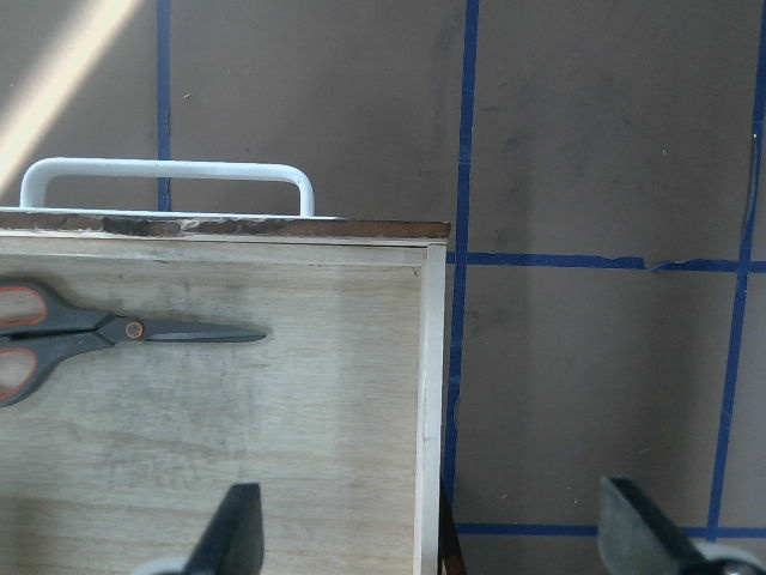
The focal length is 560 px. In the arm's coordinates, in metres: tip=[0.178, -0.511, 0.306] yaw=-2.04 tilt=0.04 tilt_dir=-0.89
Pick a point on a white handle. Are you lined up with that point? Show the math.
White handle: at (49, 168)
Spot straight below the gripper: (401, 361)
Offset right in the image ~ -0.197 m
Offset up in the image ~ 0.120 m
Image right, in the arm's axes = (cos(yaw), sin(yaw)) = (cos(-2.04), sin(-2.04)) = (-0.452, -0.892)
Image up, in the arm's axes = (-sin(yaw), cos(yaw)) = (0.892, -0.452)
Move = offset right * image right + offset up * image up = -0.197 * (-0.452, -0.892) + 0.120 * (0.892, -0.452) = (0.196, 0.121) m
Target = tip + move = (0.178, -0.511) + (0.196, 0.121) = (0.374, -0.390) m
Length of the move = sqrt(0.196**2 + 0.121**2) = 0.230 m
Lined up (within 0.02 m)? 0.230 >= 0.02, so no
